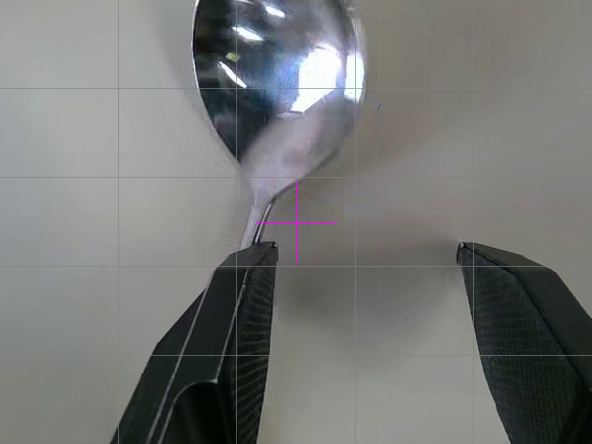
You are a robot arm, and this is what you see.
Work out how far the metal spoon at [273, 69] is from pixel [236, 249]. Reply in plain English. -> About 4.4cm apart.
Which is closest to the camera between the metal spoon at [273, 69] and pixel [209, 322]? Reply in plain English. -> Pixel [209, 322].
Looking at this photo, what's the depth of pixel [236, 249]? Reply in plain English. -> Roughly 10.5cm.
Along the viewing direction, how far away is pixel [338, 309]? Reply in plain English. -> I'd estimate 10.5cm.
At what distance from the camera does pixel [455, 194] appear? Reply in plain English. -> 10.3cm or so.
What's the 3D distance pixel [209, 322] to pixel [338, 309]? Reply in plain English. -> About 4.7cm.
